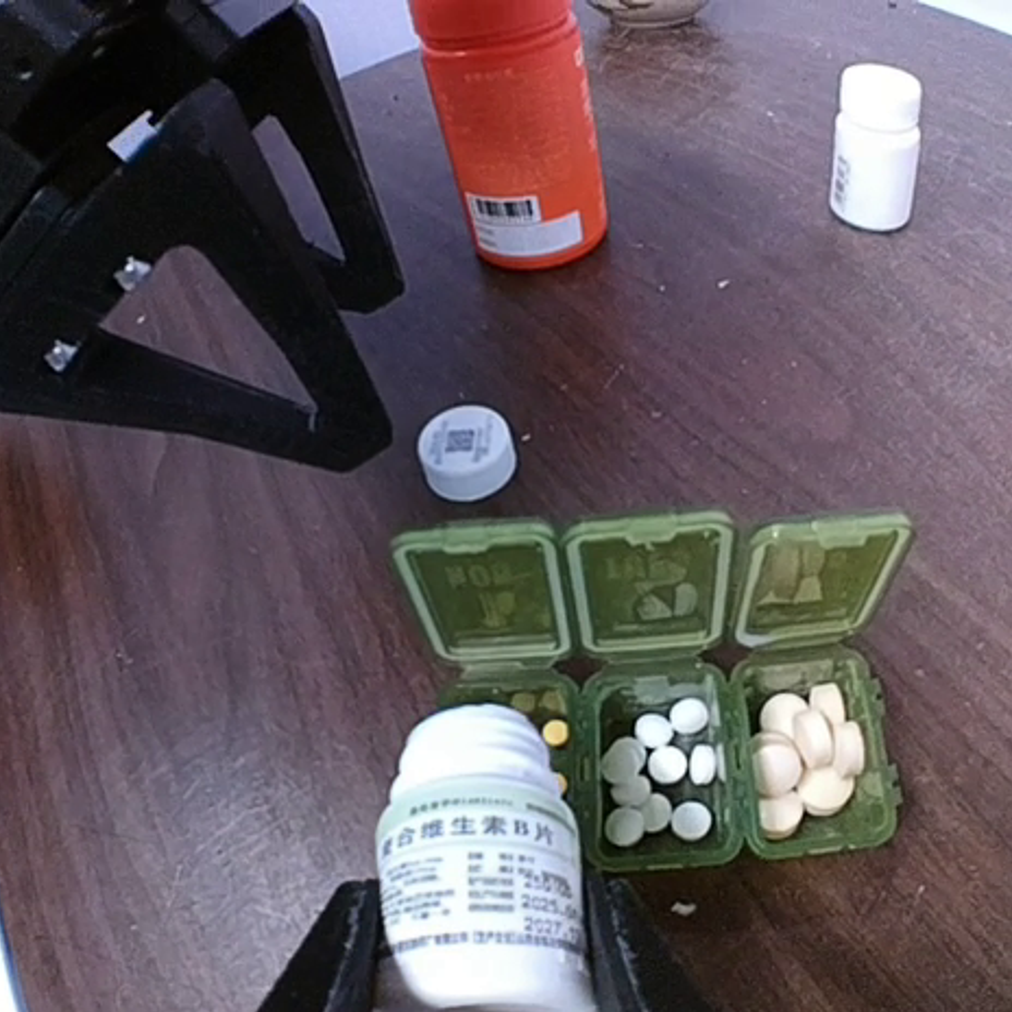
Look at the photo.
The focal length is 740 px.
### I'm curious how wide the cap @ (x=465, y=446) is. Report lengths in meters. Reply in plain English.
About 0.025 metres across.

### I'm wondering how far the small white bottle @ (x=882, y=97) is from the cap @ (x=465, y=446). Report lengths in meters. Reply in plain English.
They're about 0.191 metres apart.

